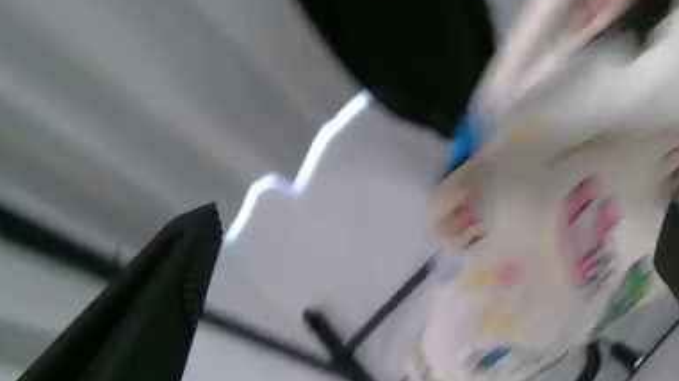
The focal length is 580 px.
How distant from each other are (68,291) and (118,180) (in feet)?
0.830

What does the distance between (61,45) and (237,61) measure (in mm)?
281

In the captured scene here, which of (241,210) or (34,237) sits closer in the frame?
(34,237)

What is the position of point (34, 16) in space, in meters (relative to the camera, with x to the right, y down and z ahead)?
(-0.438, -0.250, 0.901)

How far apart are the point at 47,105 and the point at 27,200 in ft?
0.595

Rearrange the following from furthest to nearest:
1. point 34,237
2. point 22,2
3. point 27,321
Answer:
point 27,321 > point 22,2 > point 34,237

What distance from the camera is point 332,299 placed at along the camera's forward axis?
1191mm

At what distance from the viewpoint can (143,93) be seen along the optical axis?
1.050m

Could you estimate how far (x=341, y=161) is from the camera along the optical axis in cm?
132.5

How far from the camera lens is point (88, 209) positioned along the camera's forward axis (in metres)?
1.133

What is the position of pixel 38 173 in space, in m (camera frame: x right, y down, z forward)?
(-0.514, -0.026, 1.047)

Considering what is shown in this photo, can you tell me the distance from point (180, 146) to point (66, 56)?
26.4 centimetres

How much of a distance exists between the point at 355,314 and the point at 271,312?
200mm

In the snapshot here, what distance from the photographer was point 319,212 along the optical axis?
1.303 metres

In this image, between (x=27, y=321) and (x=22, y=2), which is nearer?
(x=22, y=2)

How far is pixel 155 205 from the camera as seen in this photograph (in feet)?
3.943

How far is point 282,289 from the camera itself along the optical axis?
1.258 metres

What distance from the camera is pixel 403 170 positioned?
125.8cm

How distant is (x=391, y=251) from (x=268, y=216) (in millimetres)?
322

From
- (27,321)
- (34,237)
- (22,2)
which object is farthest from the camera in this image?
(27,321)

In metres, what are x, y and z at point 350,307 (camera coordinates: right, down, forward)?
(0.025, 0.240, 1.165)

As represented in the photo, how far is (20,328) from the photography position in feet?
3.819

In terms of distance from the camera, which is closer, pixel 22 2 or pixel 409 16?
pixel 409 16
